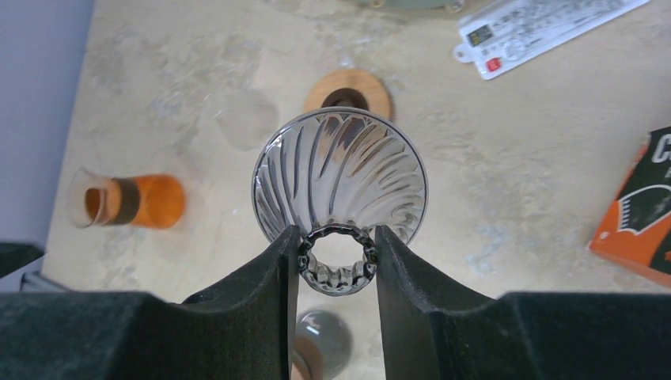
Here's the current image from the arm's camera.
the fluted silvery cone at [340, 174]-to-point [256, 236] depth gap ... 307 millimetres
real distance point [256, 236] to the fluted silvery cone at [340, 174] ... 338 millimetres
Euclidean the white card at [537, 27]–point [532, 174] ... 166 millimetres
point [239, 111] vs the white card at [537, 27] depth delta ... 134 millimetres
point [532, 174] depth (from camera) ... 380 millimetres
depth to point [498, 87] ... 395 millimetres
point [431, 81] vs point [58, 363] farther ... Point [431, 81]
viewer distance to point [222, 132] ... 524 millimetres
